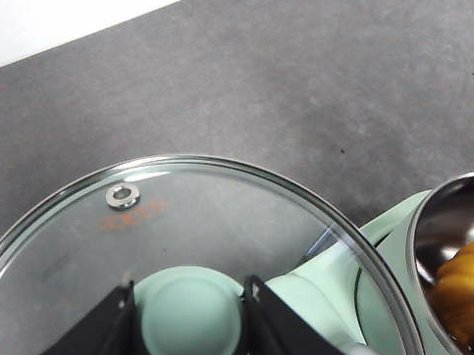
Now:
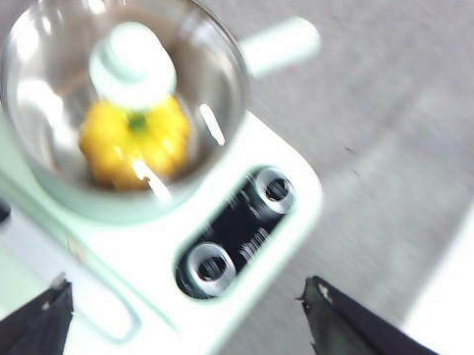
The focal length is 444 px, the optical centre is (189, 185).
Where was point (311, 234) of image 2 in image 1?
out of view
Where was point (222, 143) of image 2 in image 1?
out of view
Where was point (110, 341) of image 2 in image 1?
out of view
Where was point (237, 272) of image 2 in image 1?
out of view
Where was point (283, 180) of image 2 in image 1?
out of view
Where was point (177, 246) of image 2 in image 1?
out of view
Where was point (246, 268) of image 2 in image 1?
out of view
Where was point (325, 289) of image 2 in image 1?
on the gripper
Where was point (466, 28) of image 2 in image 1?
out of view
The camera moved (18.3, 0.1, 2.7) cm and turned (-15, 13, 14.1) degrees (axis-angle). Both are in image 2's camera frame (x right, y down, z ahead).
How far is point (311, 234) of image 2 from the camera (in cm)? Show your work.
In image 1: out of view, so can't triangulate
Depth by eye: about 43.1 cm
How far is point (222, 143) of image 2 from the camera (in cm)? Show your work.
In image 1: out of view, so can't triangulate
Depth by eye: about 29.1 cm
